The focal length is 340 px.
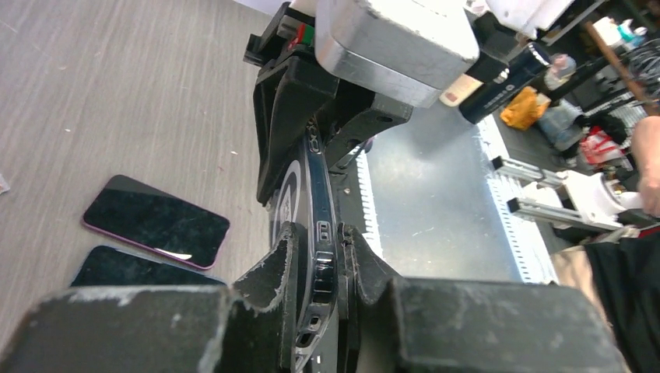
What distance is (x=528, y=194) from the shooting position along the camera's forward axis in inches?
31.37

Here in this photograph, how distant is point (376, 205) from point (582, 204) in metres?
0.630

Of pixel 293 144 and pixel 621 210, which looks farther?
pixel 621 210

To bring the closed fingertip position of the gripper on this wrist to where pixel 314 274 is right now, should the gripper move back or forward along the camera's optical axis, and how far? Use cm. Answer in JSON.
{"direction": "back", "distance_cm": 2.9}

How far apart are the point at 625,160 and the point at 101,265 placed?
3711mm

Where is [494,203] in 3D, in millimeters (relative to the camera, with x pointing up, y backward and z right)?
(-35, -736, 362)

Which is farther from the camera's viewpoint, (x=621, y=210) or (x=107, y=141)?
(x=621, y=210)

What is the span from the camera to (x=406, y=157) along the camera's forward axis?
665 mm

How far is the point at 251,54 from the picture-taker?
20.5cm

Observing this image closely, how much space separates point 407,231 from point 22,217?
50.1 cm

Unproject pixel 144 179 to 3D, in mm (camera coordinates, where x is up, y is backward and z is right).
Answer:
(10, -407, -226)

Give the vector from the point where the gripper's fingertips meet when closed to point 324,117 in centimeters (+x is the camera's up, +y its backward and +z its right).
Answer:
(5.8, -4.2, 0.0)

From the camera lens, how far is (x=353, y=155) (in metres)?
0.575

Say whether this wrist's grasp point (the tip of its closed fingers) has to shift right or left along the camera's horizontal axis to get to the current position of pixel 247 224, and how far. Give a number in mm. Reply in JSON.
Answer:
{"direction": "left", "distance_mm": 106}

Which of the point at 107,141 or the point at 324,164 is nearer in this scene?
the point at 324,164

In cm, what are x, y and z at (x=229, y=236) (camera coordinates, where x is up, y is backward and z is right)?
(-6.2, -42.4, -12.6)

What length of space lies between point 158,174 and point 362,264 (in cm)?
39.6

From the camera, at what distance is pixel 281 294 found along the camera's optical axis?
0.072m

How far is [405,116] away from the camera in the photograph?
0.156 meters

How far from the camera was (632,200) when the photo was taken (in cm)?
79.3

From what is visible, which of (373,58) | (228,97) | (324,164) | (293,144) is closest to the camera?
(373,58)

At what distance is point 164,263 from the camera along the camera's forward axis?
1.202ft

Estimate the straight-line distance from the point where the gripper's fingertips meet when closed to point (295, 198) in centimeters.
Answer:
2.6

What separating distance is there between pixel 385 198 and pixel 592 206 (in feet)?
2.009

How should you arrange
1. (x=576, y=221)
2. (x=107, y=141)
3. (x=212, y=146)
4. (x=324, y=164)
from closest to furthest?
(x=324, y=164) → (x=107, y=141) → (x=212, y=146) → (x=576, y=221)

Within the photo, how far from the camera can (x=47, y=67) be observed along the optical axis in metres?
0.415

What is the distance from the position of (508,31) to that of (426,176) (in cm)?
58.6
